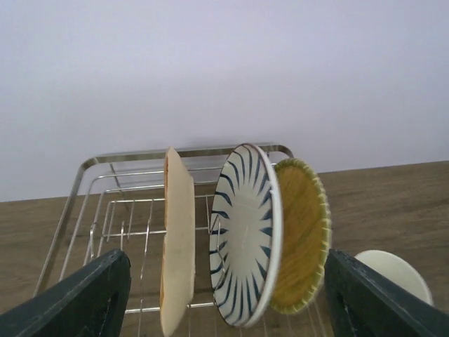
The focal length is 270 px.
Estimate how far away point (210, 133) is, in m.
0.412
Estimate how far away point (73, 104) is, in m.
0.346
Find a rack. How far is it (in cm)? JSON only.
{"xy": [111, 220], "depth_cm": 44.8}
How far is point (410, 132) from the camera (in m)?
0.467
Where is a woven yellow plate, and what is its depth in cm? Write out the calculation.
Location: (303, 193)
Edge pixels: (299, 310), (304, 162)
Apparent size = √((304 − 299)² + (310 − 162)²) = 148 px
Actual size ≈ 14.9 cm
Distance = focal length × actual size / apparent size = 270 × 14.9 / 148 = 27.2 cm
